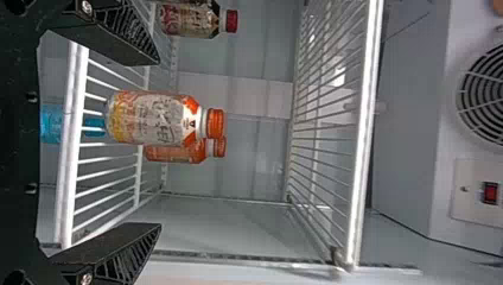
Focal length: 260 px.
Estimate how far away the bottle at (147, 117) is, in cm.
29.0
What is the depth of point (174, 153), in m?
0.41
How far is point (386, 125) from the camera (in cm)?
55.4
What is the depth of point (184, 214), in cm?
44.5
